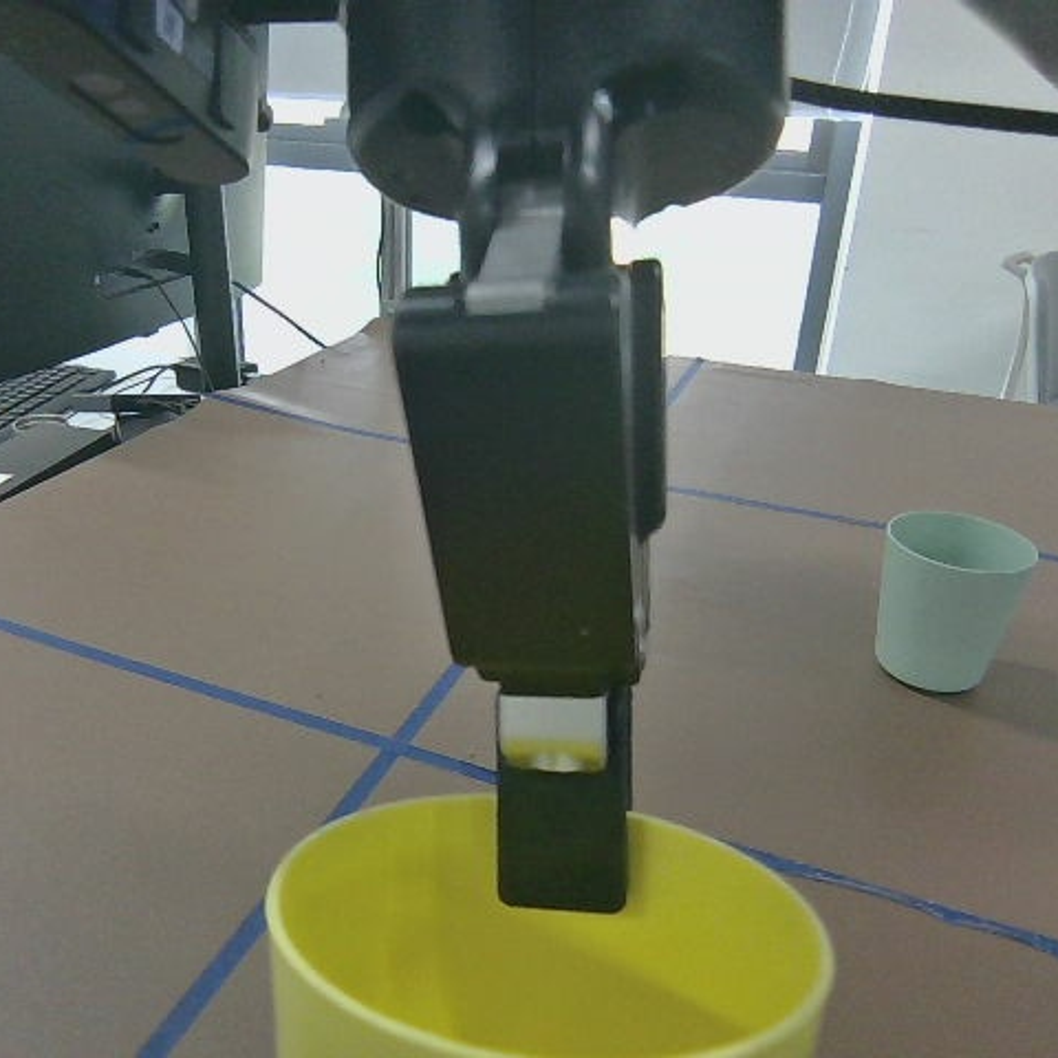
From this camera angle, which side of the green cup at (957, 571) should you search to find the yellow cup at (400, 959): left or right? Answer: left
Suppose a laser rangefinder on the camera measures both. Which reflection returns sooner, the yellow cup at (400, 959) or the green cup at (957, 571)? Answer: the yellow cup
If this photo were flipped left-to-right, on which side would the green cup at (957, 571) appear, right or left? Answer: left
